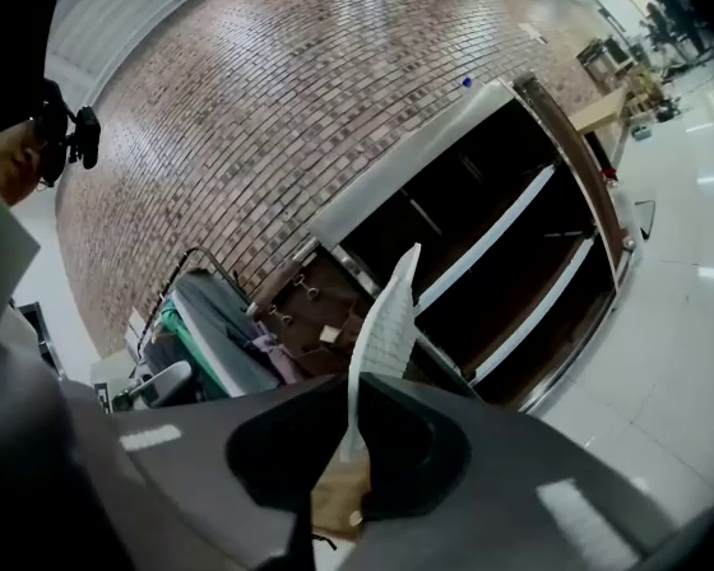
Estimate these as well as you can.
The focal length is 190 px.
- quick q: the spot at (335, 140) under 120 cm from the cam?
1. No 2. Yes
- 2. Yes
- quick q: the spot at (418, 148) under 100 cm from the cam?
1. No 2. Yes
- 2. Yes
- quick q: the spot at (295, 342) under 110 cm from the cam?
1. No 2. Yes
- 2. Yes
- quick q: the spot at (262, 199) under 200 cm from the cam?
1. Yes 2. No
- 1. Yes
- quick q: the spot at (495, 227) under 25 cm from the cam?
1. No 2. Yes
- 1. No
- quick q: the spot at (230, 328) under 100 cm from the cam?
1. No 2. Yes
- 2. Yes
